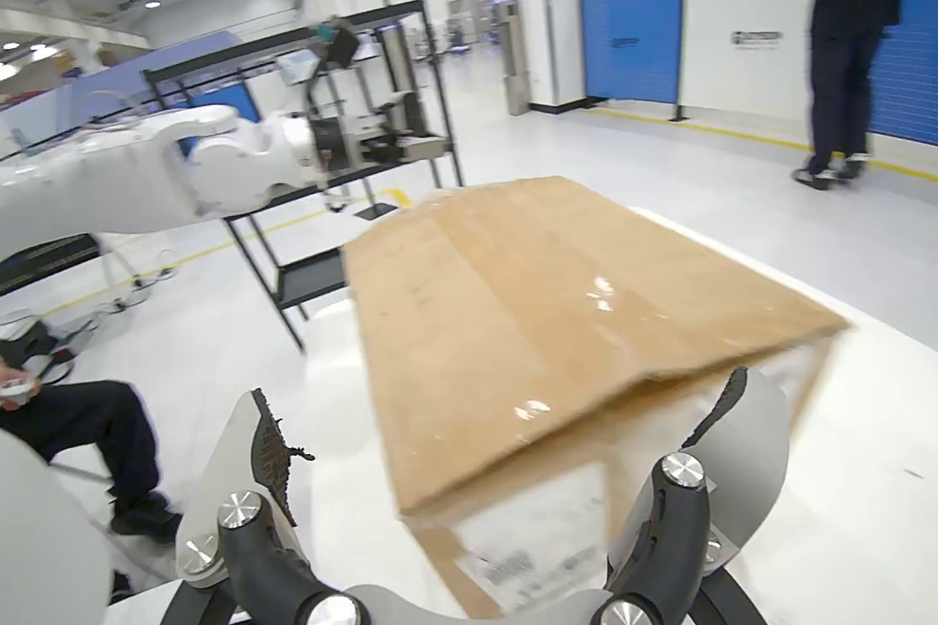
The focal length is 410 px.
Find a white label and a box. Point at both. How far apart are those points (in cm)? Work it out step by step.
White label: at (536, 548), depth ≈ 22.3 cm
Box: at (547, 338), depth ≈ 21.5 cm
Difference across the image ≈ 11.6 cm
Depth difference = 22.3 − 21.5 = 0.8 cm
Straight-line distance = √(difference across the image² + depth difference²) = √(11.6² + 0.8²) = 11.6 cm
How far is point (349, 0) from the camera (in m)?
4.113
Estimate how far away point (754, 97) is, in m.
2.583
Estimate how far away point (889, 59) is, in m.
1.799
